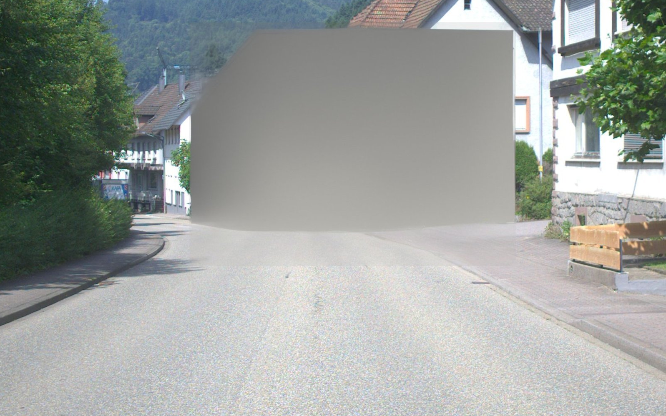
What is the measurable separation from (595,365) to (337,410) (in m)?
3.79

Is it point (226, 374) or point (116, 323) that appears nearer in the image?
point (226, 374)

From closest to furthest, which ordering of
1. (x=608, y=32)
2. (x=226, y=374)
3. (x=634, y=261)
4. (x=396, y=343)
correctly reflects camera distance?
(x=226, y=374), (x=396, y=343), (x=634, y=261), (x=608, y=32)

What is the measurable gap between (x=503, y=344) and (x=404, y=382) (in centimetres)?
330

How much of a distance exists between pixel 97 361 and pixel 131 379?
1.54m

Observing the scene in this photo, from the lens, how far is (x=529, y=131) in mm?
69103

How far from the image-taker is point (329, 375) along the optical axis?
1208 cm

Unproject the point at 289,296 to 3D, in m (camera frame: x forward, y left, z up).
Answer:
(21.13, 0.65, -1.29)

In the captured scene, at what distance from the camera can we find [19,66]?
92.9 ft

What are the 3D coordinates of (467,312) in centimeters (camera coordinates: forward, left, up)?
(1889, -178, -137)

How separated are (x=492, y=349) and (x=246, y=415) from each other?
5022 mm

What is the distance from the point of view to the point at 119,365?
1325 cm

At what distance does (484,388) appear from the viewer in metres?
11.4

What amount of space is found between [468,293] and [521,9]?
4777 centimetres

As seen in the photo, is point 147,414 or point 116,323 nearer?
point 147,414

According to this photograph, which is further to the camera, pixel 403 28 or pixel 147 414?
pixel 403 28

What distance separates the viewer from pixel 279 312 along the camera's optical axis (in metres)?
18.4

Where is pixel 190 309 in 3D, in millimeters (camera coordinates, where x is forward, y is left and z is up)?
(19363, 1929, -1366)

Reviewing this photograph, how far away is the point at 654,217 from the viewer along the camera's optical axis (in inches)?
1160

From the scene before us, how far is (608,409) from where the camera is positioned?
10.4 metres

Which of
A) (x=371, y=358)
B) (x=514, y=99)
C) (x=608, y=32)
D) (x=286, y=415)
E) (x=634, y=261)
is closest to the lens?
(x=286, y=415)

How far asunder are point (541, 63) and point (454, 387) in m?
59.1

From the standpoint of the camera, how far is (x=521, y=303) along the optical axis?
2064 cm
